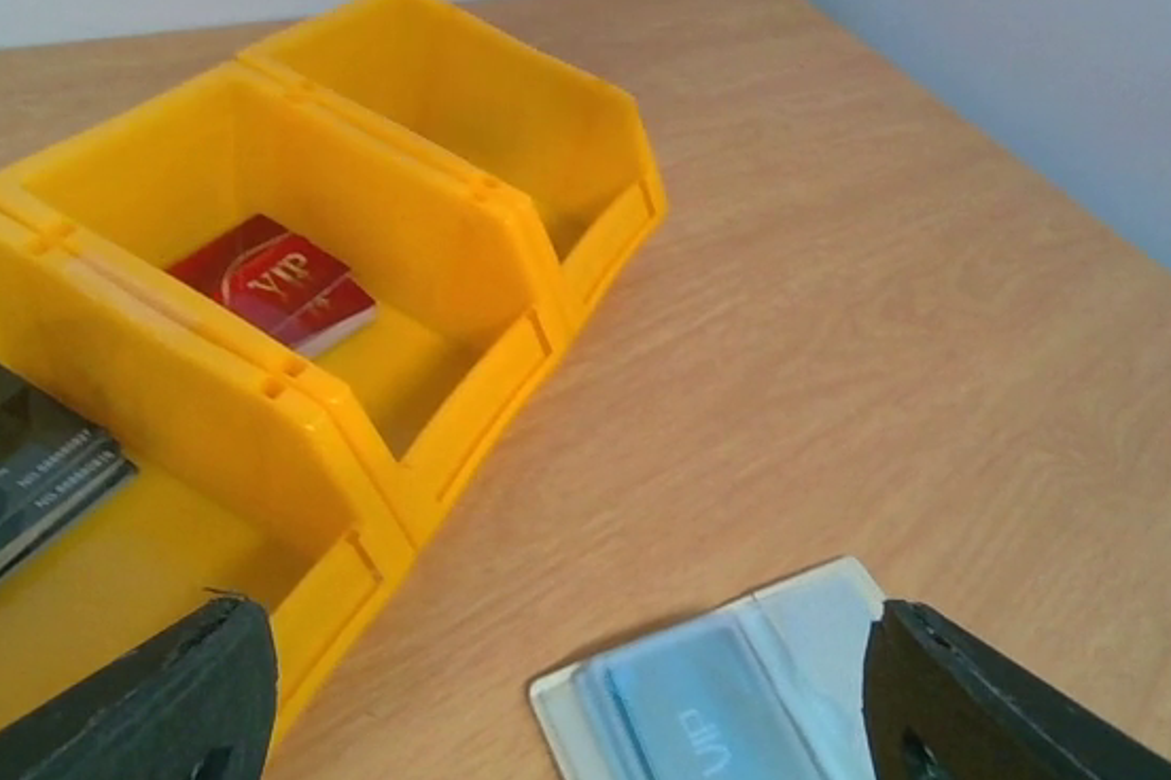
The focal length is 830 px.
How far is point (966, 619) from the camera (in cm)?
35.3
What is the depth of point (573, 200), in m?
0.448
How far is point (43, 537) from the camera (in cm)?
26.3
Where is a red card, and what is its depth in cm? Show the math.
Pixel: (261, 270)
Endpoints: (215, 242), (354, 327)
Apparent size = √((354 - 215)² + (327 - 242)²) = 163 px
Actual size ≈ 7.3 cm
Depth = focal length × actual size / apparent size = 830 × 7.3 / 163 = 37.2 cm
